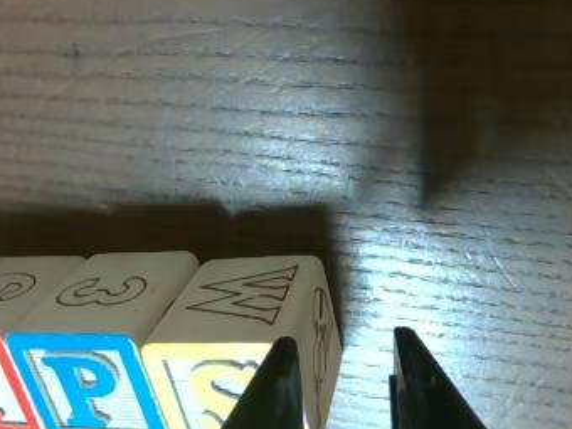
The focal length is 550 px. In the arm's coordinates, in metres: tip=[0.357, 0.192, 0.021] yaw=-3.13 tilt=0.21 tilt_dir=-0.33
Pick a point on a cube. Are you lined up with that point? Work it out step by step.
Cube: pixel (73, 342)
Where the gripper would land: (359, 288)
Gap right in the image ≈ -0.051 m
Gap up in the image ≈ 0.000 m
Image right, in the arm's axes = (cos(yaw), sin(yaw)) = (cos(-3.13), sin(-3.13)) = (-1.000, -0.012)
Image up, in the arm's axes = (-sin(yaw), cos(yaw)) = (0.012, -1.000)
Move = gap right × image right + gap up × image up = -0.051 × (-1.000, -0.012) + 0.000 × (0.012, -1.000) = (0.051, 0.001) m
Goal = tip + move = (0.357, 0.192) + (0.051, 0.001) = (0.408, 0.193) m
Distance to move = √(0.051² + 0.001²) = 0.051 m
Lined up (within 0.02 m)? 0.051 ≥ 0.02, so no
